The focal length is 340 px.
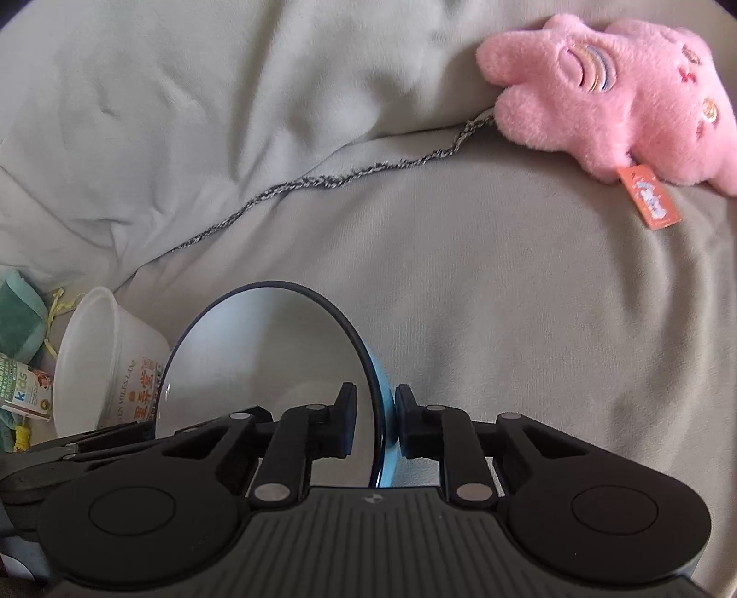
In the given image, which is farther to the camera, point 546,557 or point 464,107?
point 464,107

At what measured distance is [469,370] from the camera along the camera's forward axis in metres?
0.188

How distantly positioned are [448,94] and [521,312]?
18.7 cm

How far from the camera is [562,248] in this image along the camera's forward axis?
19.6 centimetres

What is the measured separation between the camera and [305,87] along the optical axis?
9.03 inches

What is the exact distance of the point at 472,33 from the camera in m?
0.193

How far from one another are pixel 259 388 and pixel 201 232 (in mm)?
225

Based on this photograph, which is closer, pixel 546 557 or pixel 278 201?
pixel 546 557

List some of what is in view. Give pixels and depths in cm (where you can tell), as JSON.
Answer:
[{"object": "printed white tub", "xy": [106, 359]}, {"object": "pink plush toy", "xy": [613, 92], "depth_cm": 15.3}, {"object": "small packet", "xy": [23, 387]}]

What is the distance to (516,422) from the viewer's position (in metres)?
0.087

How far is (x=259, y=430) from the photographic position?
0.296ft

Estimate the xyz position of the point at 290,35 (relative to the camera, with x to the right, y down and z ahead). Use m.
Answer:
(-0.062, -0.204, 0.188)

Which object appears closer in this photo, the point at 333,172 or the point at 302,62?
the point at 302,62

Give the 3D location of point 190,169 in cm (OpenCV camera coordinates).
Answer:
(-18.9, -14.5, 29.6)

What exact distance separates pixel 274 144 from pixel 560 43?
25.0 cm

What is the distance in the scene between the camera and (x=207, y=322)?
170mm

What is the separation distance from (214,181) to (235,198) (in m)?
0.036

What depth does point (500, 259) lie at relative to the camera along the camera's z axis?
20.7 centimetres
